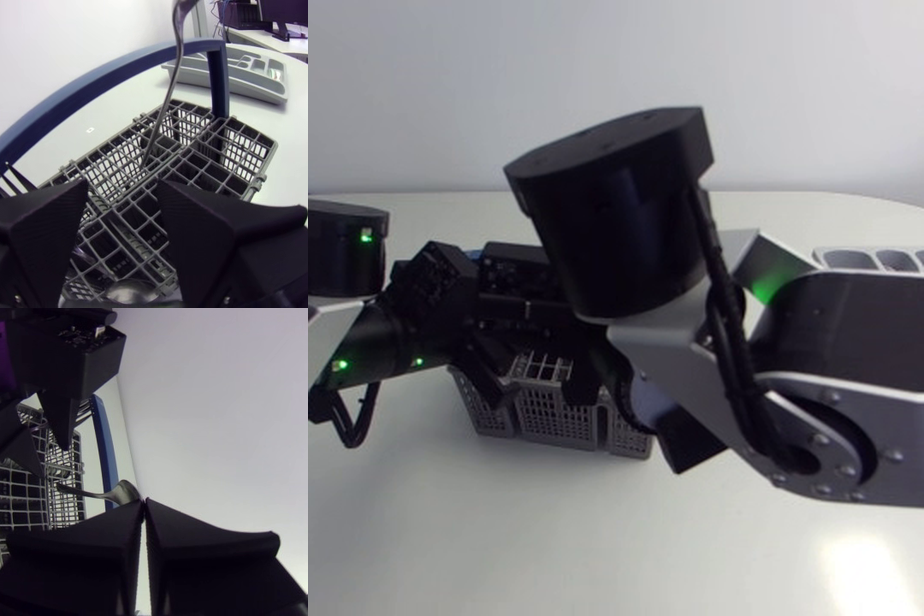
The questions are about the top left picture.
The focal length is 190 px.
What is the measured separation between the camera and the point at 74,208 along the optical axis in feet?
0.259

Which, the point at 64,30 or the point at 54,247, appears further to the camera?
the point at 64,30

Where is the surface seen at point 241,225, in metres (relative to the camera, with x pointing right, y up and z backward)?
(0.023, -0.018, -0.044)

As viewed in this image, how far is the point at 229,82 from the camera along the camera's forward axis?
1.414ft

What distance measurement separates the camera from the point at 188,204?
0.072 m

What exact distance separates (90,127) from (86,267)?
371 mm

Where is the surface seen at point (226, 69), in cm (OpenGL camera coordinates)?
(6.9, 7.5, -15.9)

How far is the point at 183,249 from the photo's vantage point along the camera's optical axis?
75 mm

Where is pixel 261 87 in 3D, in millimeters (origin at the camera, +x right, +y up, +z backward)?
(260, 148, -390)

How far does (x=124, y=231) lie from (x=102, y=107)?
1.411 feet

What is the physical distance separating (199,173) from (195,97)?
356 mm

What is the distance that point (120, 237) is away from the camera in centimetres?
12.8

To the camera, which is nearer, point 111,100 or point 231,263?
point 231,263

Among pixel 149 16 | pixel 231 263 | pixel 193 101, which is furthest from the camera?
pixel 149 16

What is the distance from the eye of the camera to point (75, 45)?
22.69 inches

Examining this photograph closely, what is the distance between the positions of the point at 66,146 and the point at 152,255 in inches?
14.19

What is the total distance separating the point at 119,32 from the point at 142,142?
28.54 inches

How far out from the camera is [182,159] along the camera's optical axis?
0.169 m

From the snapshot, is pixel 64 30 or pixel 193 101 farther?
pixel 64 30

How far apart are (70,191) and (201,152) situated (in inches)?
5.15

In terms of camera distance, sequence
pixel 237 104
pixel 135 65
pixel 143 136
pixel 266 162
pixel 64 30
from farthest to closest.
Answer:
1. pixel 64 30
2. pixel 237 104
3. pixel 143 136
4. pixel 266 162
5. pixel 135 65

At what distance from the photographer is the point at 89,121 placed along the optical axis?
18.07 inches

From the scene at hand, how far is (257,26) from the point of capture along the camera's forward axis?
1.025 meters
